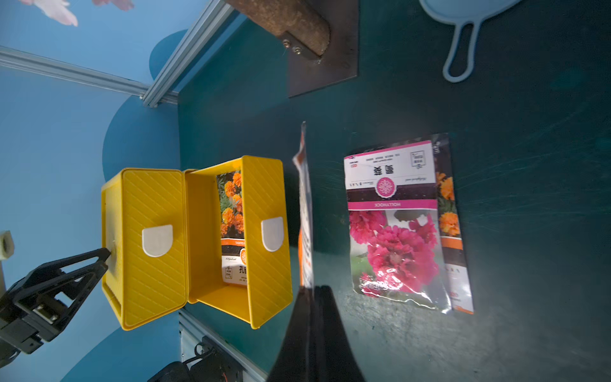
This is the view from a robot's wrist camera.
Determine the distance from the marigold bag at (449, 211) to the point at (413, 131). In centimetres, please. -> The distance is about 9.2 cm.
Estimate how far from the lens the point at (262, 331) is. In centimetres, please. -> I'd estimate 44.4 cm.
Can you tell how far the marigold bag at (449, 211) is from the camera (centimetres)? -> That's 22.7 cm.
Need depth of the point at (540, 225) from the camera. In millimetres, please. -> It's roughly 184 mm from the lens.
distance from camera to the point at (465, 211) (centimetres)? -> That's 22.0 cm.
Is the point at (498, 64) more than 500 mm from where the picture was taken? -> no
